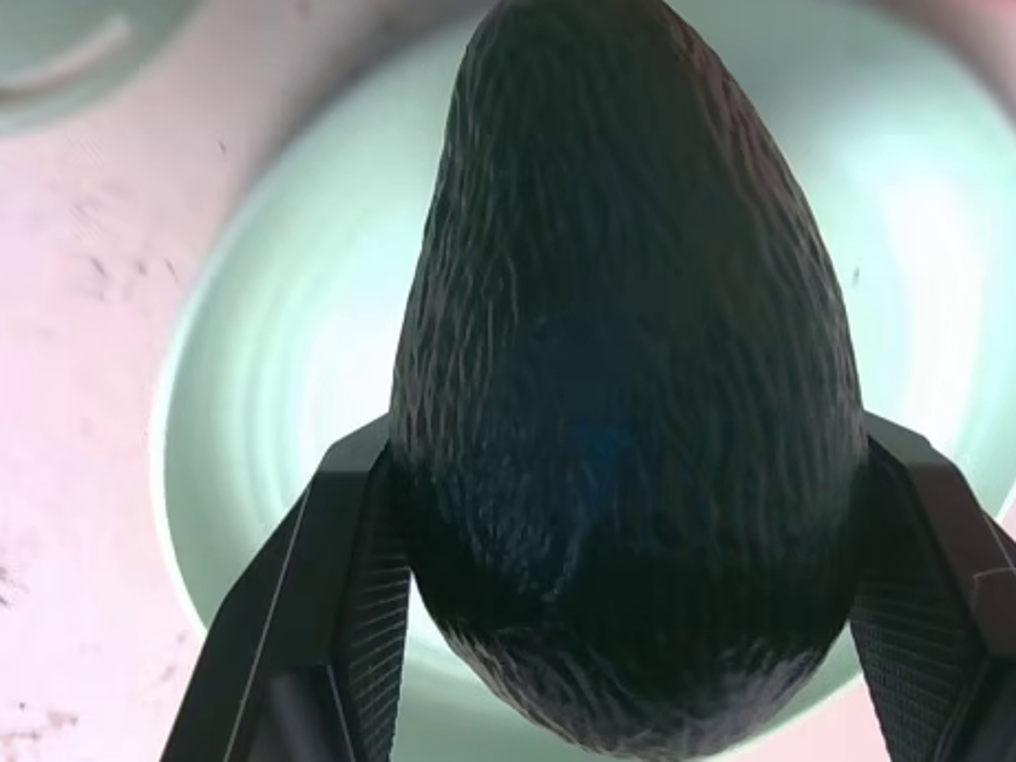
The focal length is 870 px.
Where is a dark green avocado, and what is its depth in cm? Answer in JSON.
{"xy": [617, 358], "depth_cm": 8.5}
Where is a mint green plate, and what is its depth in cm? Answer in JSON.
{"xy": [959, 250], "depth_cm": 17.8}
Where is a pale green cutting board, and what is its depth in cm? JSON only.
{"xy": [12, 7], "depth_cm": 13.2}
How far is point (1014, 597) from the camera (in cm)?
8.4
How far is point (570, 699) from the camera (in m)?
0.092
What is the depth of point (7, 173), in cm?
14.4
